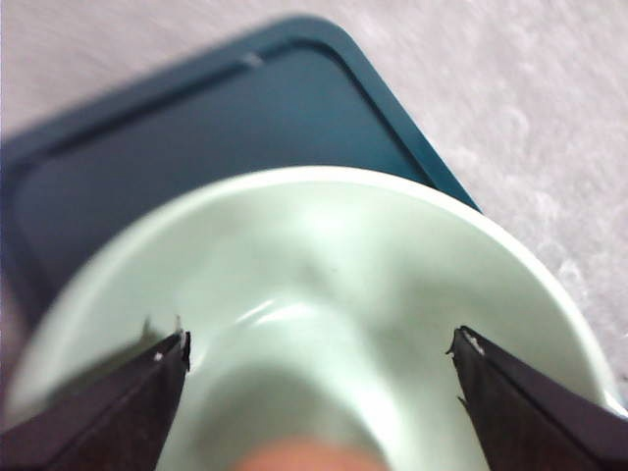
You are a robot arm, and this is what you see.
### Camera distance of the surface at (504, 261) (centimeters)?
12.1 centimeters.

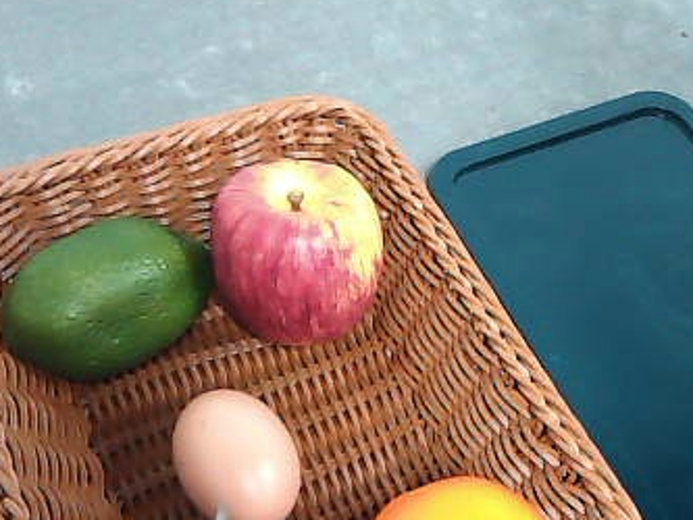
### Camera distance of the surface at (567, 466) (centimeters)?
33.4 centimeters.

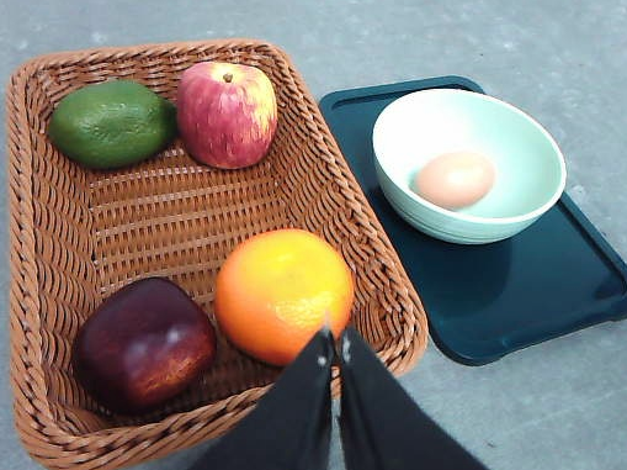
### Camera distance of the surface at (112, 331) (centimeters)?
27.1 centimeters.

